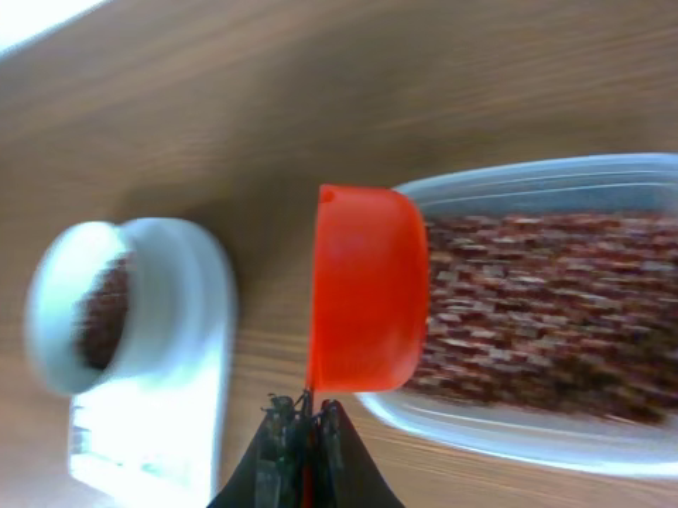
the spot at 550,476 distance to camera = 24 cm
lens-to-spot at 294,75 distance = 37 cm
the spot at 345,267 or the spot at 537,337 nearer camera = the spot at 345,267
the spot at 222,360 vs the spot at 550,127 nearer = the spot at 550,127
